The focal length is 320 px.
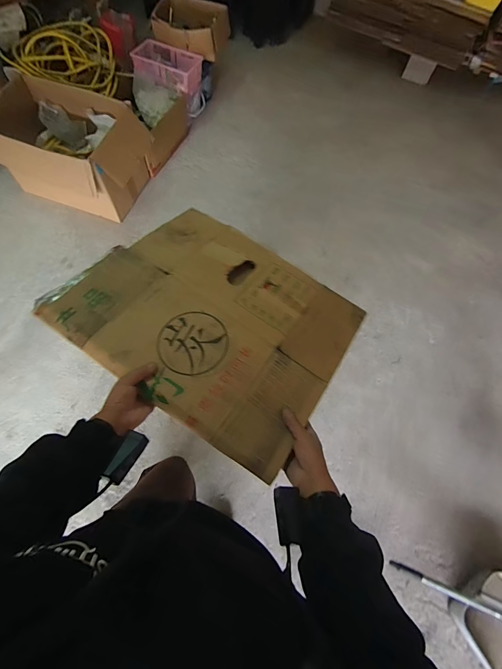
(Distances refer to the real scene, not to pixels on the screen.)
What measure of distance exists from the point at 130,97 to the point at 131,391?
2.01m

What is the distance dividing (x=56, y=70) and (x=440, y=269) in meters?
2.38

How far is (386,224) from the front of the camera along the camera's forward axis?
1868 millimetres

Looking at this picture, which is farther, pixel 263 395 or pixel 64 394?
pixel 64 394

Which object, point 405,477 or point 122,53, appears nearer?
point 405,477

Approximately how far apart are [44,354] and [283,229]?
1.35 m

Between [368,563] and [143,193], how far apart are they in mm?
1950

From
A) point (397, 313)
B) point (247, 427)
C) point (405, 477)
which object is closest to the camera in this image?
point (247, 427)

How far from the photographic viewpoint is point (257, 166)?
6.638 ft

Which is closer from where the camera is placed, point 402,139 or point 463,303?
point 463,303

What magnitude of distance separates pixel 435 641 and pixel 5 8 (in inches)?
138.10

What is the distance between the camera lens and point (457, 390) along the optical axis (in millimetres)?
1574

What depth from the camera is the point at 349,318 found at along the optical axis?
0.68 m

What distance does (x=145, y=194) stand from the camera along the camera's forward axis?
5.999 ft

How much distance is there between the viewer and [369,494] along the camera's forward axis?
1.33 m

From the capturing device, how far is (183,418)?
509mm

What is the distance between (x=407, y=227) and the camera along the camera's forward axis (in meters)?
1.88

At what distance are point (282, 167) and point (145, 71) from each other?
0.92 m

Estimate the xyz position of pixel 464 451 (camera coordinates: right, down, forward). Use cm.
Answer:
(98.1, 53.7, 147.8)

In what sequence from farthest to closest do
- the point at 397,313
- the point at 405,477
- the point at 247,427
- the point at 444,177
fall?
the point at 444,177 → the point at 397,313 → the point at 405,477 → the point at 247,427

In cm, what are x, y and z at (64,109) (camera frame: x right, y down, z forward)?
(-94.6, -114.1, 163.3)

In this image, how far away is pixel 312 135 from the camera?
7.163ft

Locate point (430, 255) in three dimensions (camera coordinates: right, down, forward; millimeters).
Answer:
(1015, -450, 1825)
